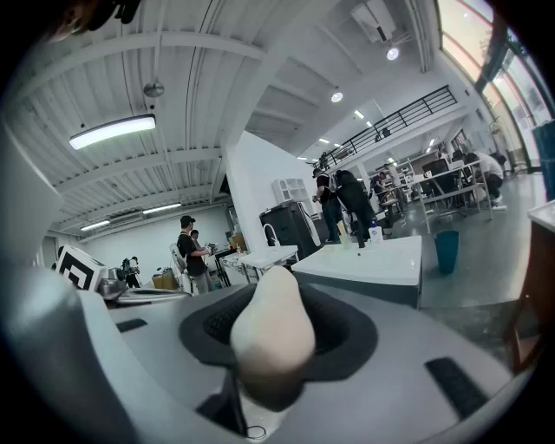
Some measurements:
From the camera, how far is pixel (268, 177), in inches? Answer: 130.2 inches, roughly.
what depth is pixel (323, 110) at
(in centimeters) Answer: Pixel (323, 110) sits about 482.9 centimeters away.
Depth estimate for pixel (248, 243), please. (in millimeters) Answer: Maybe 1981 millimeters.
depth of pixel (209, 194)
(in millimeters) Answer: It's roughly 4106 millimeters from the lens.
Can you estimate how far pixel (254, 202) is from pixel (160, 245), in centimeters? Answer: It's about 398.6 centimeters.
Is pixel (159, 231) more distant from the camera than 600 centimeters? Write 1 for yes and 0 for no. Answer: 0
